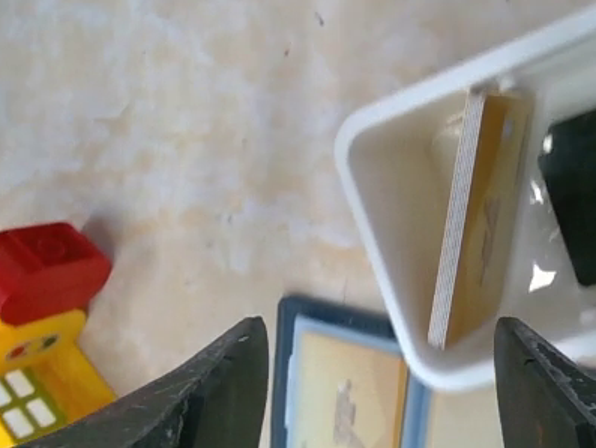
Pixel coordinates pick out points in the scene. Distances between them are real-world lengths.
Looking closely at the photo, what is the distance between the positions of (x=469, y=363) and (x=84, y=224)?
249mm

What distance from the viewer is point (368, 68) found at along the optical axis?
28.0 cm

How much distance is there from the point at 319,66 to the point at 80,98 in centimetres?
14.8

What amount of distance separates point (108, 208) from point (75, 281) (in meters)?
0.04

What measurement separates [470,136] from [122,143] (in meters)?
0.22

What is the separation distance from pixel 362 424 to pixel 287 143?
0.436ft

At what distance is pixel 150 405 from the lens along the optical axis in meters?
0.10

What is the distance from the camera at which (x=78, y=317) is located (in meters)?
0.39

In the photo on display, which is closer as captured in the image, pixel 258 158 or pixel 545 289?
pixel 545 289

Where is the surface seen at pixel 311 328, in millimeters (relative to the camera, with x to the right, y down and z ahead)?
(7, 48, 301)

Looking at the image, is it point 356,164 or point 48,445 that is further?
point 356,164

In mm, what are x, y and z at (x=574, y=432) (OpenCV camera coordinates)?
(36, 27, 79)

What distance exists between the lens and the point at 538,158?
245mm

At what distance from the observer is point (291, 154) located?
30.6cm

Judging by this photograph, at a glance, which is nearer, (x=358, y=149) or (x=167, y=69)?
(x=358, y=149)

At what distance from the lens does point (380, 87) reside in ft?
0.91

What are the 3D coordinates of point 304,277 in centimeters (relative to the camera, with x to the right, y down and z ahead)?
(0.4, 2.5, 31.1)

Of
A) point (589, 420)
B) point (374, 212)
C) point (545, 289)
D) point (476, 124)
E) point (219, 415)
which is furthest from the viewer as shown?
point (545, 289)

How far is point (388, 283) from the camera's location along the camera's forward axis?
217 millimetres

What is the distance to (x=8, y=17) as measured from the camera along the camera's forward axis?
0.39 metres

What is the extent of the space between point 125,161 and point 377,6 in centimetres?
16.2

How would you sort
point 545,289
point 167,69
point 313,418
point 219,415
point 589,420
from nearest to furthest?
1. point 589,420
2. point 219,415
3. point 545,289
4. point 313,418
5. point 167,69

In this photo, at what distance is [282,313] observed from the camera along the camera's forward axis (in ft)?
1.03
